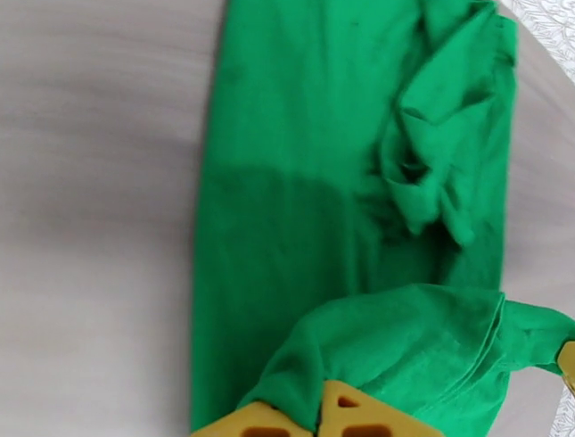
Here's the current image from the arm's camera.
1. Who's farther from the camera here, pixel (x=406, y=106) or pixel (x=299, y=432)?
pixel (x=406, y=106)
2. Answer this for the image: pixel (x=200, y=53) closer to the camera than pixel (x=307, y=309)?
yes
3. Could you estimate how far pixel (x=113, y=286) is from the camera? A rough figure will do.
13 cm
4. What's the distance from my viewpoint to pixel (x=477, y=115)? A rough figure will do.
23 cm
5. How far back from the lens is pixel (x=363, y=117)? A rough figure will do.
19 cm
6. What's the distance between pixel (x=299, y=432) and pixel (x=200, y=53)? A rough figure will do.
15 cm
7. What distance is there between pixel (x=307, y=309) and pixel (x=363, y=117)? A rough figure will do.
10 cm
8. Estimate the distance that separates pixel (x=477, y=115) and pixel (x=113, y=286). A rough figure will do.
25 cm
